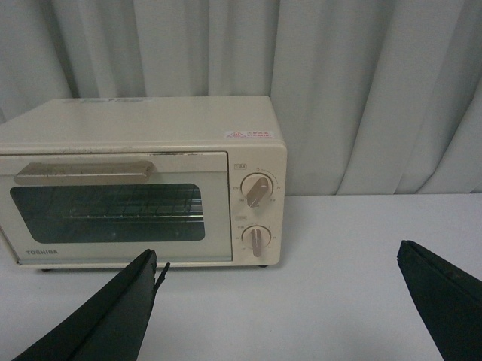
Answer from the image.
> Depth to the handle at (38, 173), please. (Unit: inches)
11.6 in
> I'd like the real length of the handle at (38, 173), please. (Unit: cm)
13.2 cm
